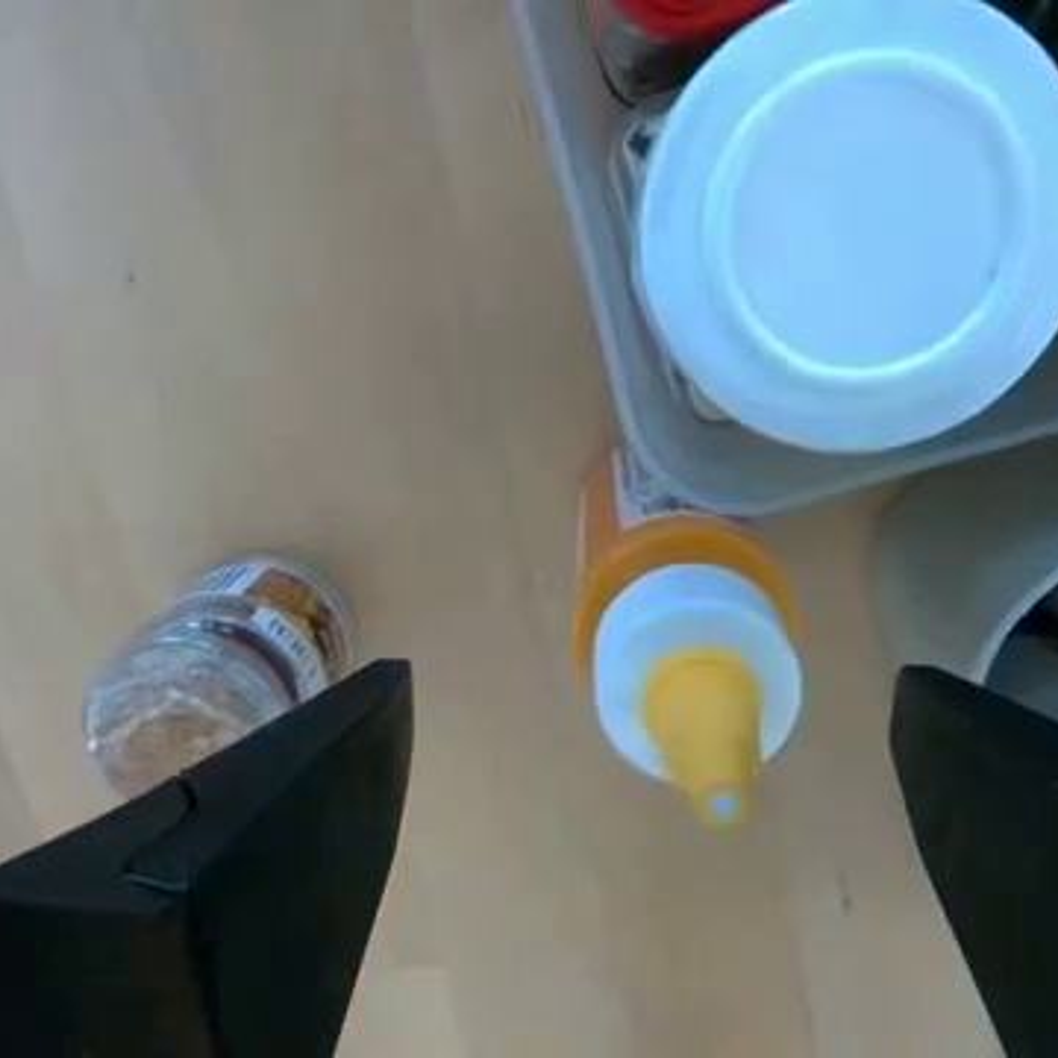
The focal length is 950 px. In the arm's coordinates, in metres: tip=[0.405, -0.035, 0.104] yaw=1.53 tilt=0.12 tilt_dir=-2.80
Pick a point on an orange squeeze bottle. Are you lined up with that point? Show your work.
Orange squeeze bottle: pixel (686, 636)
Spot straight below the gripper: (645, 666)
Offset right in the image ≈ 0.005 m
Offset up in the image ≈ 0.003 m
Image right, in the arm's axes = (cos(yaw), sin(yaw)) = (cos(1.53), sin(1.53)) = (0.041, 0.999)
Image up, in the arm's axes = (-sin(yaw), cos(yaw)) = (-0.999, 0.041)
Move = offset right · image right + offset up · image up = 0.005 · (0.041, 0.999) + 0.003 · (-0.999, 0.041) = (-0.003, 0.005) m
Target = tip + move = (0.405, -0.035) + (-0.003, 0.005) = (0.402, -0.030) m
Distance to move = √((-0.003)² + 0.005²) = 0.006 m
Lined up (within 0.02 m)? 0.006 < 0.02, so yes
